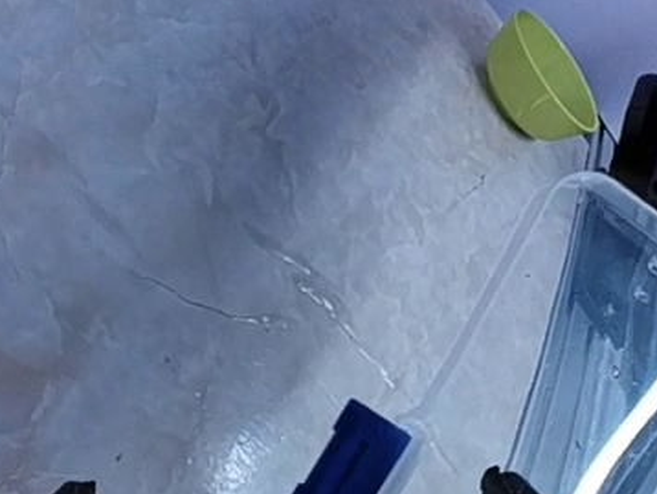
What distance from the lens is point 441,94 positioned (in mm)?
428

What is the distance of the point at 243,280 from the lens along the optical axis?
251mm

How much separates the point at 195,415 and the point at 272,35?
20.2 cm

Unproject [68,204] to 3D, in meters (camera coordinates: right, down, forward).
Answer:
(-0.089, -0.014, 0.210)

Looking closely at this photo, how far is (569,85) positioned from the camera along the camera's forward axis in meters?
0.517

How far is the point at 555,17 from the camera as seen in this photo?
0.638m

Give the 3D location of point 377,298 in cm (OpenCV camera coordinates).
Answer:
(2.3, 2.4, 30.2)

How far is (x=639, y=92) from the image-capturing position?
156 mm

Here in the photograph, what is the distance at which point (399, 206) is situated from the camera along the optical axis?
13.49 inches

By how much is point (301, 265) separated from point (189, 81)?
0.093m

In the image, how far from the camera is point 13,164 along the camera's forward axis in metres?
0.199

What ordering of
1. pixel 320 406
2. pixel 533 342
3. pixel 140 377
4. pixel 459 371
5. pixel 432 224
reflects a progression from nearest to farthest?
pixel 140 377, pixel 320 406, pixel 459 371, pixel 432 224, pixel 533 342

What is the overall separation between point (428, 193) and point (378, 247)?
67 mm

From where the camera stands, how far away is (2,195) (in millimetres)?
193

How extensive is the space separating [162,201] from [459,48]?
327mm

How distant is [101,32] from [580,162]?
1.528 ft

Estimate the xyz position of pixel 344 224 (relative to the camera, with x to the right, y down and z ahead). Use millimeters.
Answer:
(7, -10, 306)

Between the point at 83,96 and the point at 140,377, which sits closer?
the point at 140,377

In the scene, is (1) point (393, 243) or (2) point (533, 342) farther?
(2) point (533, 342)

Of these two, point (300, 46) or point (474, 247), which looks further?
point (474, 247)

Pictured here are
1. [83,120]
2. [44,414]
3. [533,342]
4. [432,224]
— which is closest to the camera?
[44,414]

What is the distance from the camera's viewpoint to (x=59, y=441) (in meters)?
0.178

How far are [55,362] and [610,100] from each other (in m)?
0.653
